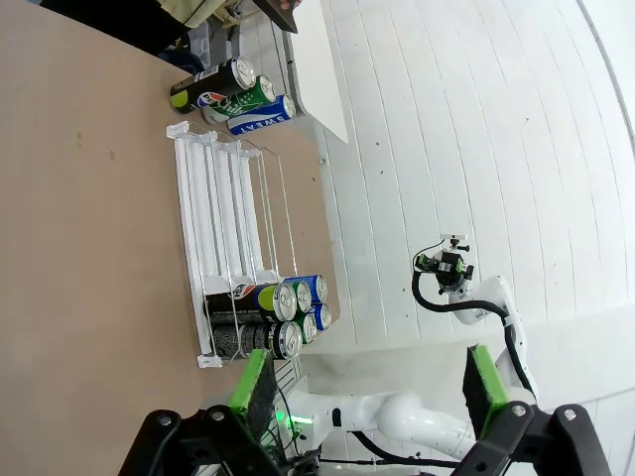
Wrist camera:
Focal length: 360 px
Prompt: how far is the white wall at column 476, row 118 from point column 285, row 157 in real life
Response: 1.376 m.

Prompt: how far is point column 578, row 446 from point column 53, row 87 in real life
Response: 0.512 m.

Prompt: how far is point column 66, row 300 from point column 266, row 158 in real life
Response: 0.578 m.

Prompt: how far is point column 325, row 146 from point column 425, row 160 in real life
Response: 0.598 m.

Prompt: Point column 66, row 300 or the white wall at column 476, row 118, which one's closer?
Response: Point column 66, row 300.

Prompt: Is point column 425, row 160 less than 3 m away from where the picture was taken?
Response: Yes.

